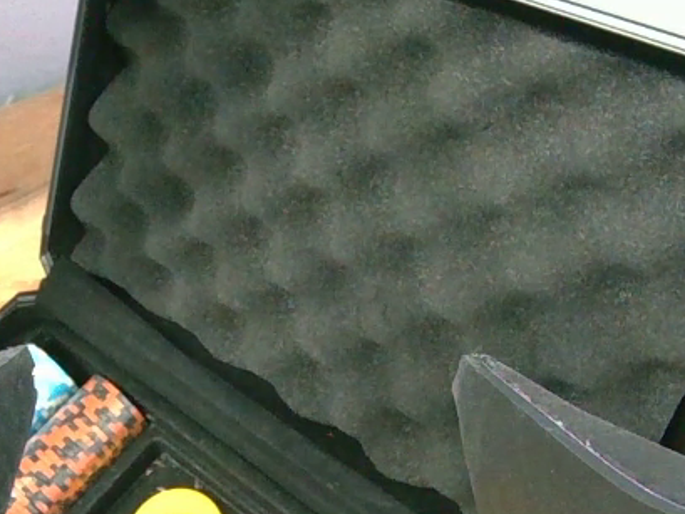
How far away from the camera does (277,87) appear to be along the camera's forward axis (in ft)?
1.042

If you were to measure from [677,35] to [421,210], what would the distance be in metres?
0.105

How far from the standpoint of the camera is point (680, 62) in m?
0.232

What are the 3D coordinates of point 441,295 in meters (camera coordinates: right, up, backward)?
(0.038, -0.016, -0.296)

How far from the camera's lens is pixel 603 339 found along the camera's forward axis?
10.56 inches

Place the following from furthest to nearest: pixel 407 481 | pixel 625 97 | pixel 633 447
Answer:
pixel 407 481 → pixel 625 97 → pixel 633 447

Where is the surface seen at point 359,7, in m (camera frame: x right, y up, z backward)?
(0.006, 0.097, -0.287)

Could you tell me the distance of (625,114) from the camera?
0.810 ft

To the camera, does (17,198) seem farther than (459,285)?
Yes

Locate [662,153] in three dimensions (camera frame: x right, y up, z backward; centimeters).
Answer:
(10.1, 3.3, -24.4)

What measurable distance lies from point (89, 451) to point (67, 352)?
2.39 inches

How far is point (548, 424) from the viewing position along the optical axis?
105 mm

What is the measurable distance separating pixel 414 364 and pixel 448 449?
38 mm

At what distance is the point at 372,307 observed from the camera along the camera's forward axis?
312mm

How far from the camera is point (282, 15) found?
30.6 centimetres

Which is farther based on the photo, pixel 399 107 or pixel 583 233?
pixel 399 107

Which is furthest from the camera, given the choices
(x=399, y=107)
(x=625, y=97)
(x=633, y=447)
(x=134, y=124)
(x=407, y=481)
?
(x=134, y=124)

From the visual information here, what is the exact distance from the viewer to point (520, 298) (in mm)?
281

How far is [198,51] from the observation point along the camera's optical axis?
0.333 m

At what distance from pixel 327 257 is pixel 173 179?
9.4cm

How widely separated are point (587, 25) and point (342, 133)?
10.2cm

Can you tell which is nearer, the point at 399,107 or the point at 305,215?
the point at 399,107

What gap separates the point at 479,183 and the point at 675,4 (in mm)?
350
